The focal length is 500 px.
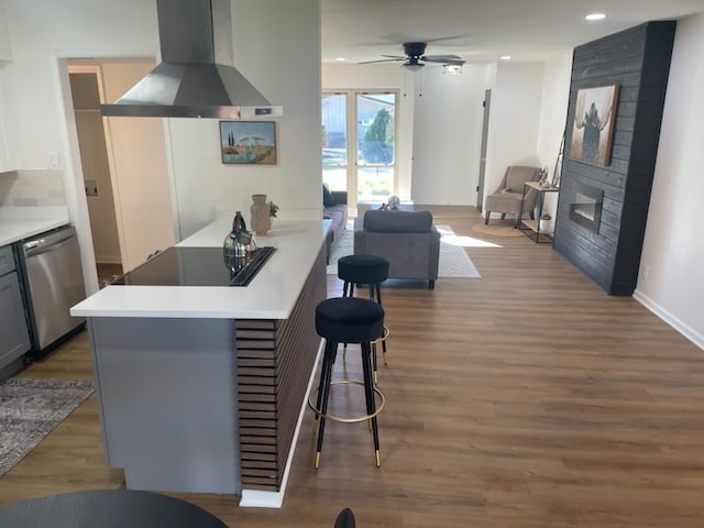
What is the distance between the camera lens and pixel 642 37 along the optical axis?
459 centimetres

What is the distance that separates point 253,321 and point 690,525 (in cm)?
216

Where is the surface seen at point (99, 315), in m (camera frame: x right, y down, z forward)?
(-1.05, 0.21, 2.09)

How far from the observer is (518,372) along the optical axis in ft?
12.0

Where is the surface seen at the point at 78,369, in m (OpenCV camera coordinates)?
(-1.98, 0.76, 3.65)

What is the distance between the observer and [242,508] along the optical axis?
7.73ft

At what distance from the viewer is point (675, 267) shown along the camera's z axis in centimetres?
441

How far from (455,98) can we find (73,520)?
959 cm

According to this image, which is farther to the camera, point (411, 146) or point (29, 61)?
point (411, 146)

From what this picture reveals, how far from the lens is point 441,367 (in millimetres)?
3705

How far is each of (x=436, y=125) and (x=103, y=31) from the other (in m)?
6.99

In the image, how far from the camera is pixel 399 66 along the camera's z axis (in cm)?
857

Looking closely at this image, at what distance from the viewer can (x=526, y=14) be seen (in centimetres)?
423

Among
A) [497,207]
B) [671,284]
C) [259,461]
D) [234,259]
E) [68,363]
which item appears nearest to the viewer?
[259,461]

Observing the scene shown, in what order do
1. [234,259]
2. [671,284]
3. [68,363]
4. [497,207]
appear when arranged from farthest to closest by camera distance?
[497,207]
[671,284]
[68,363]
[234,259]

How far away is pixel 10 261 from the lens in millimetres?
3445

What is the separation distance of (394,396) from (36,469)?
2045mm

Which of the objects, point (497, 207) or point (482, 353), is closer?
point (482, 353)

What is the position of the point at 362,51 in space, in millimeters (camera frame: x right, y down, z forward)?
(139, -2824, 6688)

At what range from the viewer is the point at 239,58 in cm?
385

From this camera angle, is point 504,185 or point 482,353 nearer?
point 482,353

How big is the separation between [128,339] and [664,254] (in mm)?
4515

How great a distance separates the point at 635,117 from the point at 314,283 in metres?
3.52
